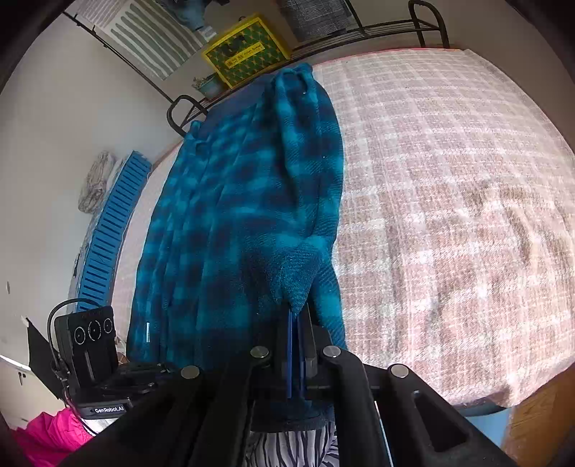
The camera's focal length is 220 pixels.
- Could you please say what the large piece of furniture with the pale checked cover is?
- A bed
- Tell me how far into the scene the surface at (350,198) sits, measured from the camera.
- Approximately 8.2 inches.
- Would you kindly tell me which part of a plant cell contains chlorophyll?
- The chloroplast
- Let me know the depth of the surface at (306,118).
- Approximately 8.7 inches.
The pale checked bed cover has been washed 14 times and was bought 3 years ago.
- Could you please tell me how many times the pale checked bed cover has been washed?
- The pale checked bed cover has been washed 14 times.
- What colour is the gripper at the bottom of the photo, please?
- Black
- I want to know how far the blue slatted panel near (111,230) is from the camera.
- Approximately 55.0 inches.
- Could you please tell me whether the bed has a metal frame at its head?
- Yes, there is a dark metal frame at the head of the bed.
